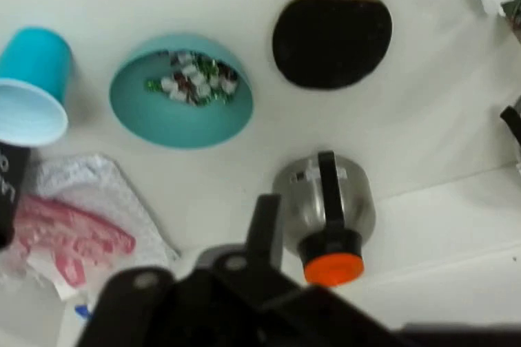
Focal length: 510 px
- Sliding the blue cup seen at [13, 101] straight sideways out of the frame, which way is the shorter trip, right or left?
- left
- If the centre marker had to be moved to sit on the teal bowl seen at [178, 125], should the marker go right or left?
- left
